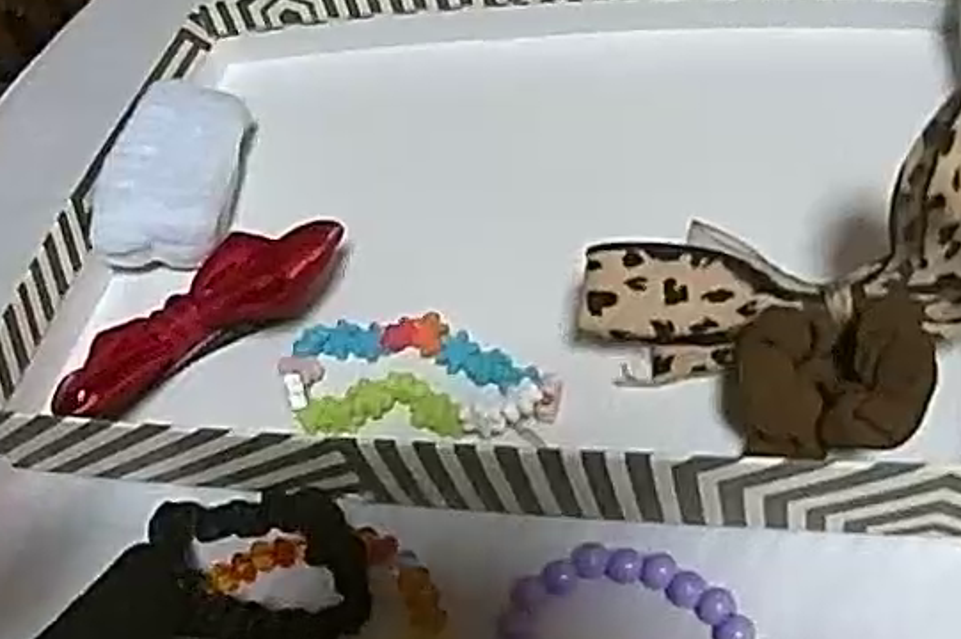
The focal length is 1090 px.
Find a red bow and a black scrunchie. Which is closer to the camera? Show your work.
Red bow: pixel (260, 277), depth ≈ 34.8 cm
Black scrunchie: pixel (349, 606), depth ≈ 29.1 cm
Comparison: 29.1 < 34.8
Closer to the camera: black scrunchie
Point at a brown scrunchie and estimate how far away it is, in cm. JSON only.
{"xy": [812, 389], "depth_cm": 27.4}
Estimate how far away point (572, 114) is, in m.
0.400
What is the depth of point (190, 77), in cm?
46.2
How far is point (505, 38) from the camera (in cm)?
43.7
